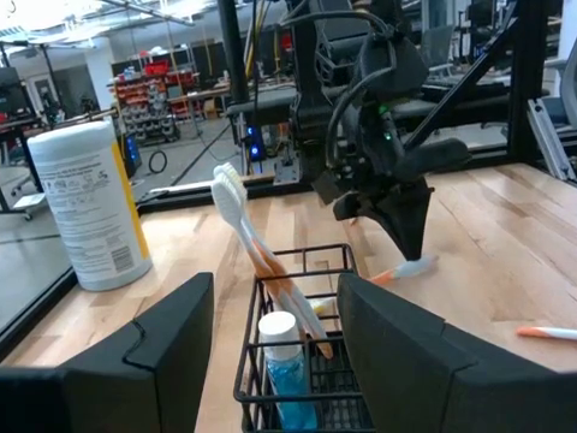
[request] Right or left: which way to slide the gripper toward the white-capped blue bottle?
[reply] right
[request] How far must the jaws travel forward to reach the level of the white-capped blue bottle? (in centimeters) No need to be exact. Leave out the unit.
[reply] 10
[request] camera view, up or down, to get the fingers pointed at the white-capped blue bottle
[reply] down
